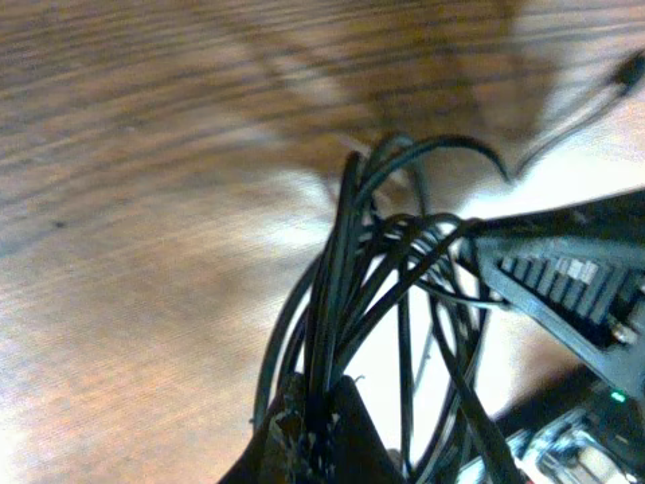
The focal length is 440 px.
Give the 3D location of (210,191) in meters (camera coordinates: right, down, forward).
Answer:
(-0.034, -0.015, 0.134)

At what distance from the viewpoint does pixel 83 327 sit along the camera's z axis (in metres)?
0.139

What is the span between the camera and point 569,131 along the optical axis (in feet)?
0.661

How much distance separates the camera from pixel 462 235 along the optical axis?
0.171 meters

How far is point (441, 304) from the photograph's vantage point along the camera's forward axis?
0.625 ft

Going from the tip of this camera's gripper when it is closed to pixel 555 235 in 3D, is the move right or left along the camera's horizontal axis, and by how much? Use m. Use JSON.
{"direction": "right", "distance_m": 0.081}

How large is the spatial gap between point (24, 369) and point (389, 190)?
0.138 metres

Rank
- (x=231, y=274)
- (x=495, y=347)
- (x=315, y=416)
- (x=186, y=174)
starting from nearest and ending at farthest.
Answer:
1. (x=315, y=416)
2. (x=186, y=174)
3. (x=231, y=274)
4. (x=495, y=347)

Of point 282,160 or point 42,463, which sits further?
point 42,463

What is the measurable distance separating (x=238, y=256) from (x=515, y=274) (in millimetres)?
105

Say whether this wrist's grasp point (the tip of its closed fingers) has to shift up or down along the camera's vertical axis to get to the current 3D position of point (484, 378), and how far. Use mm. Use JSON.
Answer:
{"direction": "down", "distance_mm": 68}

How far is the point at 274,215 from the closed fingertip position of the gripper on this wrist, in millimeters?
72

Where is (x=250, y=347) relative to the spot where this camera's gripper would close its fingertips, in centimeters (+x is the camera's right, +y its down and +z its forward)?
(-3.0, 1.0, 8.6)

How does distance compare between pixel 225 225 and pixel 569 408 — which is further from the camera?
pixel 569 408

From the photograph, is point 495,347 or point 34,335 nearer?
point 34,335

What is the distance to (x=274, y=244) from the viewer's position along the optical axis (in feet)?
0.515

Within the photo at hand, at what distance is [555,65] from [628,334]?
107mm

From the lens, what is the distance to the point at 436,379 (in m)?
0.273

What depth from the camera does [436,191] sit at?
0.181 metres

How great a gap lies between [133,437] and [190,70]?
147 mm

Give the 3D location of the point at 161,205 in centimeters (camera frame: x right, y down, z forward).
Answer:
(-4.7, -1.1, 12.9)

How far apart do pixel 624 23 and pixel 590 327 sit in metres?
0.127

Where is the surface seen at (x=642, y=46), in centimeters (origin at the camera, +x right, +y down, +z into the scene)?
(14.5, -8.8, 19.3)

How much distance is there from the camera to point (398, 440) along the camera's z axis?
0.304 m

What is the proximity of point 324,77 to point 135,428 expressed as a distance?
0.153m

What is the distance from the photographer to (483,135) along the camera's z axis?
0.176 metres

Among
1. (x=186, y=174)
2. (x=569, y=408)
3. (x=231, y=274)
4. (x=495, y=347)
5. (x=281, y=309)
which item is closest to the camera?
(x=186, y=174)
